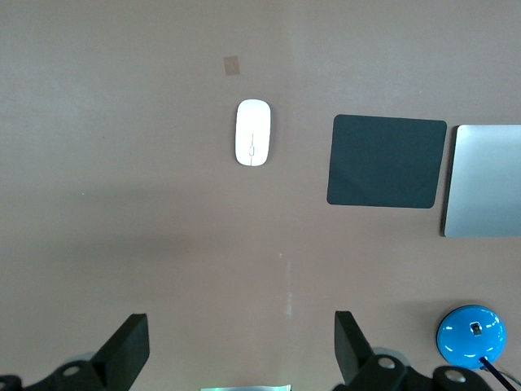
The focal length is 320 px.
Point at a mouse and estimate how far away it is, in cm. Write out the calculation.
Position in the image: (254, 113)
Opposite edges: (250, 166), (255, 100)
Apparent span = √((255 - 250)² + (166 - 100)²) = 66 px
Real span ≈ 11.2 cm
Distance = focal length × real span / apparent span = 320 × 11.2 / 66 = 54.3 cm
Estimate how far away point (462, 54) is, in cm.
53.9
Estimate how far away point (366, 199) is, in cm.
58.7
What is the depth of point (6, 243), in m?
0.58
